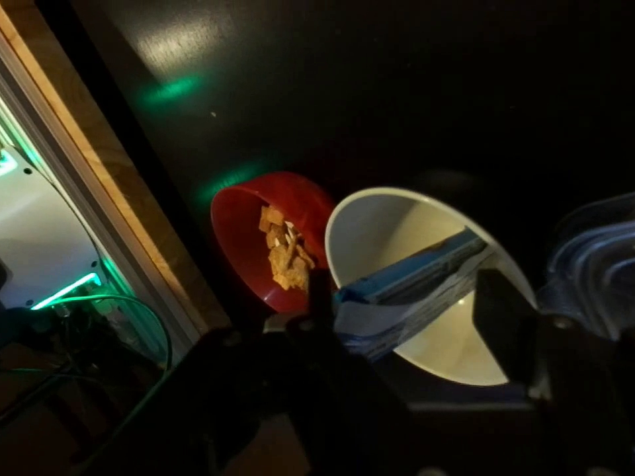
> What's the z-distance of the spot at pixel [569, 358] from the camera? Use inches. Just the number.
4.0
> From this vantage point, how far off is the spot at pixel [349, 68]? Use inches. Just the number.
10.3
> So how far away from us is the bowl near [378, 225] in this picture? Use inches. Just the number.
10.2
